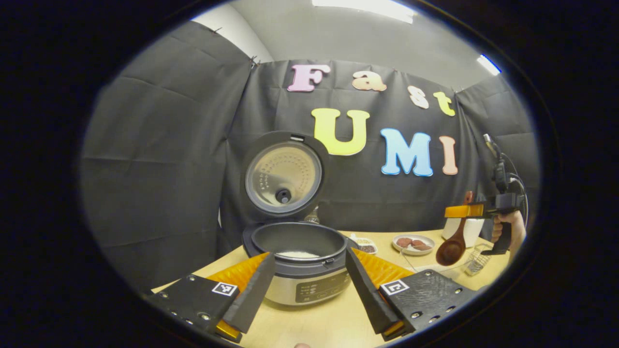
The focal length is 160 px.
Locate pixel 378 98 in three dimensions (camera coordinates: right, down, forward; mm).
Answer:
(467, -597, 848)

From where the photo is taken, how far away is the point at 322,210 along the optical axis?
2.811 ft

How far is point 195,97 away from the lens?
1.868ft

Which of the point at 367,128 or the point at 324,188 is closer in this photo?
the point at 324,188

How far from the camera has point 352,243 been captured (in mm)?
314

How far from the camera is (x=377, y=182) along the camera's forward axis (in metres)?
0.832

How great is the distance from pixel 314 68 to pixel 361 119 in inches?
24.96

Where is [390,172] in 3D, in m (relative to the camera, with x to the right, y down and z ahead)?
(0.478, -0.025, 0.818)

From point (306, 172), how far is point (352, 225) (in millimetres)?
586

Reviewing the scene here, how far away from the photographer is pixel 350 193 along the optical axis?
2.770 feet

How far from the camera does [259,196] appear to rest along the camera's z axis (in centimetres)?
38.8

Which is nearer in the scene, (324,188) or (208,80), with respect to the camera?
(324,188)

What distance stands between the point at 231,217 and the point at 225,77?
42.18 inches

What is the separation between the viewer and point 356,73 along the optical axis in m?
0.871

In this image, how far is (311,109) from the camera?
0.898 meters

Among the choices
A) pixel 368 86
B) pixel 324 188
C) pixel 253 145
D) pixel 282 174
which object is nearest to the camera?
pixel 253 145

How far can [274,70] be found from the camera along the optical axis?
0.940 metres

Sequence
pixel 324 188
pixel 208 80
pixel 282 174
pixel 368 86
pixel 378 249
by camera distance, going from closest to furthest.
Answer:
pixel 282 174 < pixel 324 188 < pixel 378 249 < pixel 208 80 < pixel 368 86

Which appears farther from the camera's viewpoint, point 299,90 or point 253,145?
point 299,90

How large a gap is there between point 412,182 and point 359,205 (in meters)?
0.379

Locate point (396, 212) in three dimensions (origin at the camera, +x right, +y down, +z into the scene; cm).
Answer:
(53.1, 25.2, 80.9)

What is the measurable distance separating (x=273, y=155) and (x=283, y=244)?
275 millimetres

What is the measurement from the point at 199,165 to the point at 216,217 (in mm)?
346
